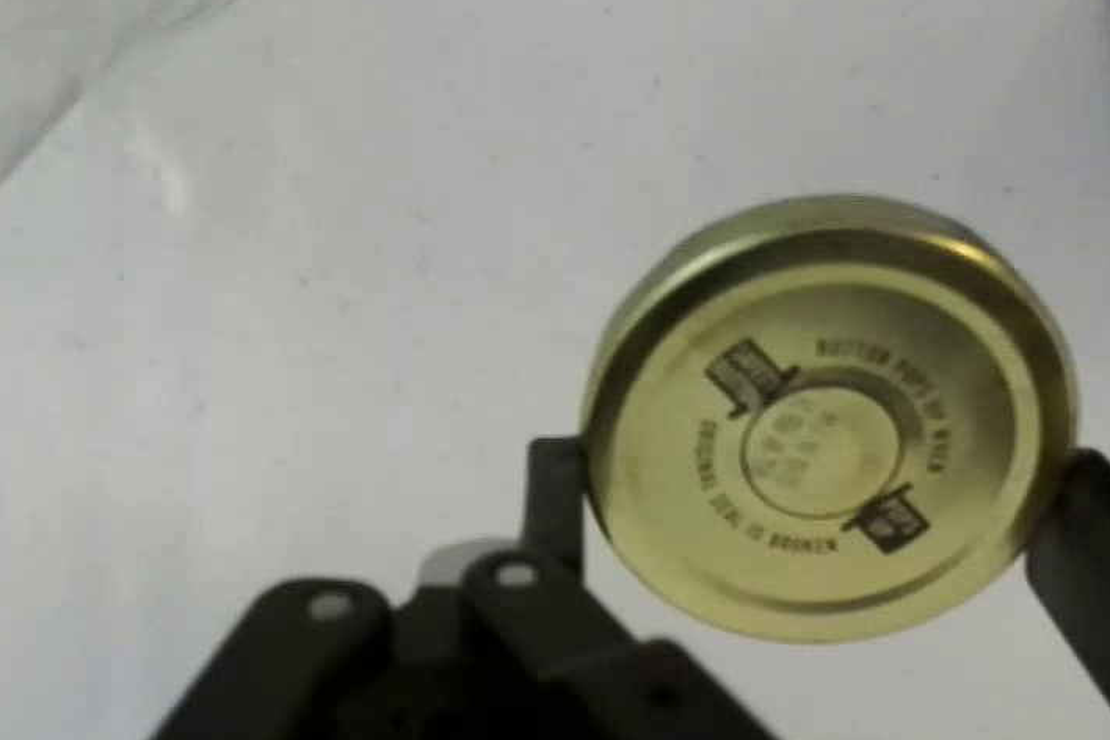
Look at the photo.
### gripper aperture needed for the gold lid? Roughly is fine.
About 6 cm

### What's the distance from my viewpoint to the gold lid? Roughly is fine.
About 15 cm

